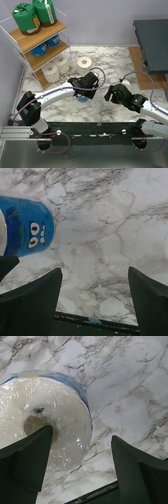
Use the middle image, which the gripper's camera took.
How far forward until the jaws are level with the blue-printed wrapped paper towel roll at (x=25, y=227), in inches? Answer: 3.5 inches along the approach axis.
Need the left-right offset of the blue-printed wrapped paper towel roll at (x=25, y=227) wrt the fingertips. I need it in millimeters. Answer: Probably 110 millimeters to the left.
